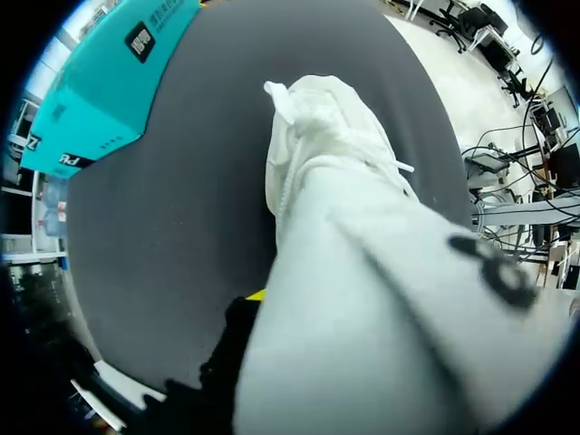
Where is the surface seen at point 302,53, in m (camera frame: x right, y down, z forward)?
(0.010, -0.201, 0.179)

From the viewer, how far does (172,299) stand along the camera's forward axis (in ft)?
0.529

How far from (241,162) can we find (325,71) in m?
0.148

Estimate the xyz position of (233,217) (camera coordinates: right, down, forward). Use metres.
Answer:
(-0.055, 0.004, 0.166)

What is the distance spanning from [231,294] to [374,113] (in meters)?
0.236

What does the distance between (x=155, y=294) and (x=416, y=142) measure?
34.5 cm

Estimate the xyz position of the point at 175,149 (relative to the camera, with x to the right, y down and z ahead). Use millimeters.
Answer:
(-129, -69, 170)

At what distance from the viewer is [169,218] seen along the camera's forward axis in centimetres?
16.6

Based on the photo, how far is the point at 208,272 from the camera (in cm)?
16.4

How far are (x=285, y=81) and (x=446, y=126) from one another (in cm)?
21.9

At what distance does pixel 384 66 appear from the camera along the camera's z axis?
181 mm

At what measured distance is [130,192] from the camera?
0.549 ft

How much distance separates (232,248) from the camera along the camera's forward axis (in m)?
0.165

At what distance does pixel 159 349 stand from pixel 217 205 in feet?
0.721

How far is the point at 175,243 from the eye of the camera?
0.541 feet

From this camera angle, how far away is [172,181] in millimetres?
168

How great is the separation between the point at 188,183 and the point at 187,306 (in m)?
0.129

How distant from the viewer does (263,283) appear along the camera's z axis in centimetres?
16.3
